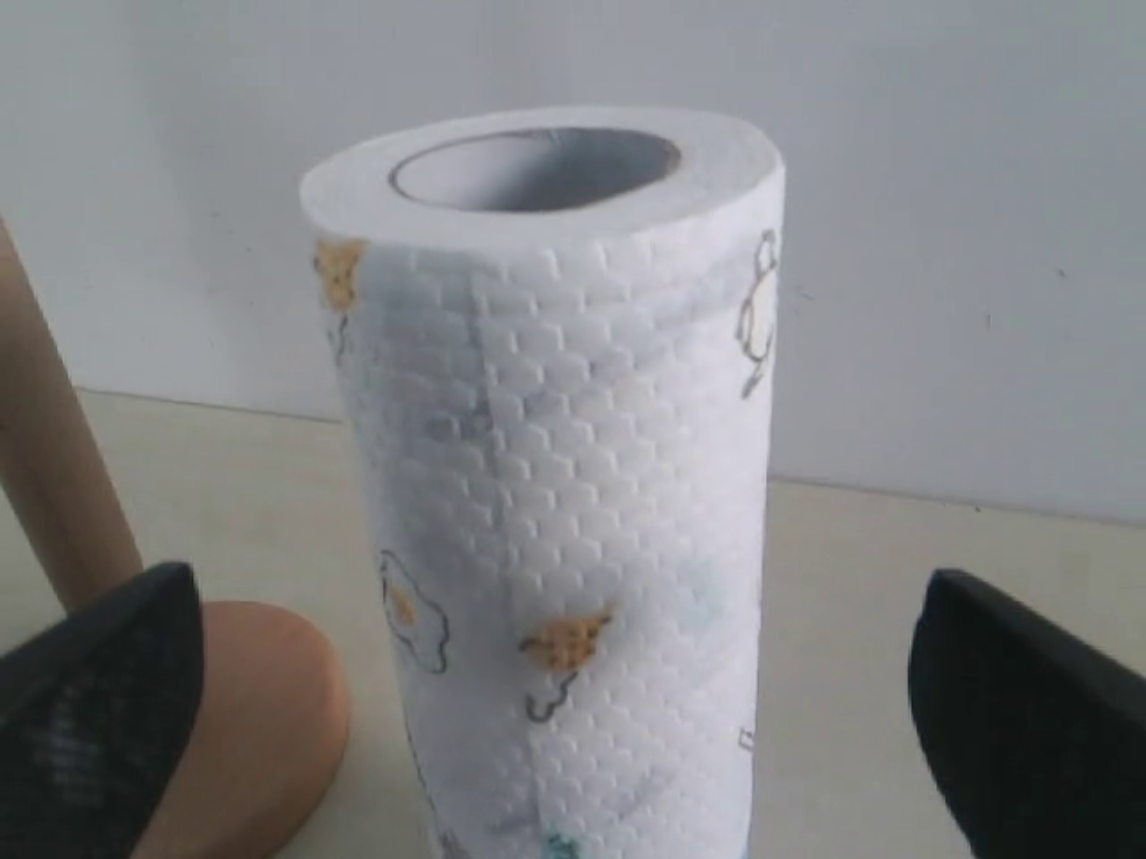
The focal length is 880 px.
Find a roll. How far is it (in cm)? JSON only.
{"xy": [547, 278], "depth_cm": 12.2}
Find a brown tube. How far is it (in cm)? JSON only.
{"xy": [54, 475], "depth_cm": 27.6}
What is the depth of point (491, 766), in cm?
17.1
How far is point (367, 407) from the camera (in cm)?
14.4
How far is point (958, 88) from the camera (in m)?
0.341
